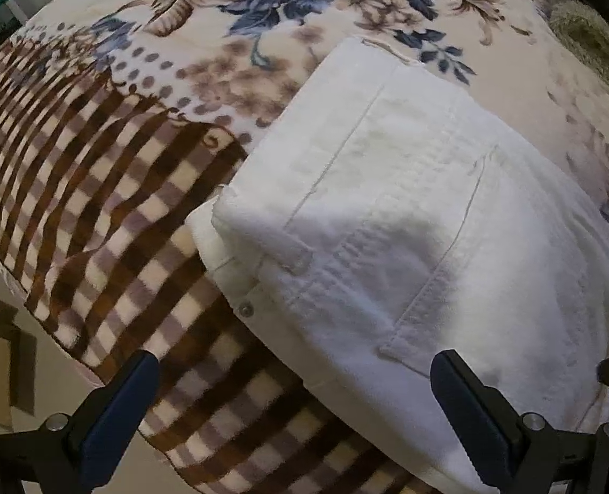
Prompt: So which is further, the spot at <328, 268> or the spot at <181, 318>?
Response: The spot at <181, 318>.

Prompt: Say the depth of the spot at <357, 99>.
Response: 15.7cm.

Prompt: In terms of distance to the camera, which is greater: the spot at <291, 280> or the spot at <177, 127>?
Response: The spot at <177, 127>.

Prompt: How far is the spot at <37, 199> from me, looking through this camera?
Response: 18.7cm.

Prompt: Is the spot at <144, 309> nearer than 9cm to the camera or not?
Response: No.

Prompt: How distant is the spot at <291, 280> from the spot at <181, 318>?
Response: 7.1cm.

Prompt: How far is the spot at <177, 127> away from the spot at <144, 309>?
Response: 11.4cm.

